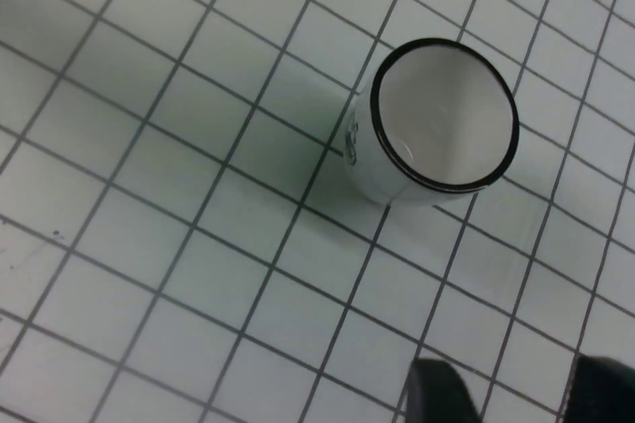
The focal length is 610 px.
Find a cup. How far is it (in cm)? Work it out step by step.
Pixel: (433, 122)
Opposite edges: (349, 120), (518, 122)
Apparent size = √((518 − 349)² + (122 − 120)²) = 169 px
Actual size ≈ 8.2 cm
Depth = focal length × actual size / apparent size = 610 × 8.2 / 169 = 29.6 cm
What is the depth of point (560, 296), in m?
0.377
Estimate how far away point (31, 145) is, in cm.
30.8
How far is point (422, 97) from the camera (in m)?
0.320
